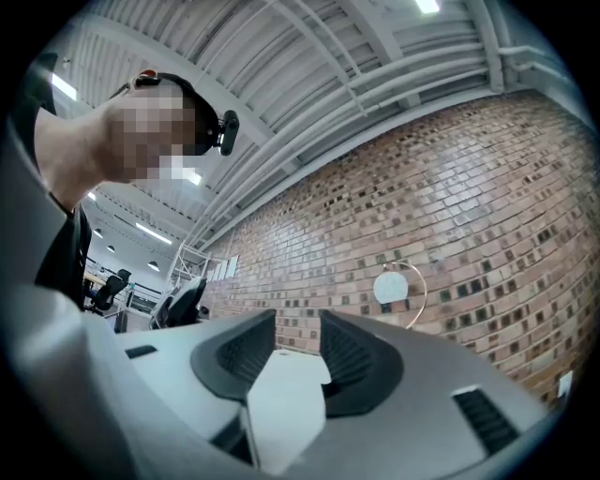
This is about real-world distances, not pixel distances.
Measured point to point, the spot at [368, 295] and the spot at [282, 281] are 0.6 meters apart.
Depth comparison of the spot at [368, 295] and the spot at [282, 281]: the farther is the spot at [282, 281].
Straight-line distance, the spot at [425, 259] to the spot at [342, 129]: 1.8 meters.
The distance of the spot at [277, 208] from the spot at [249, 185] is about 0.7 meters.
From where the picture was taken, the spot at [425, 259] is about 0.5 meters away.
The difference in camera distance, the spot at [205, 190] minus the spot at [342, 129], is 0.8 meters.
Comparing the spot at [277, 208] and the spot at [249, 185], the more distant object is the spot at [249, 185].
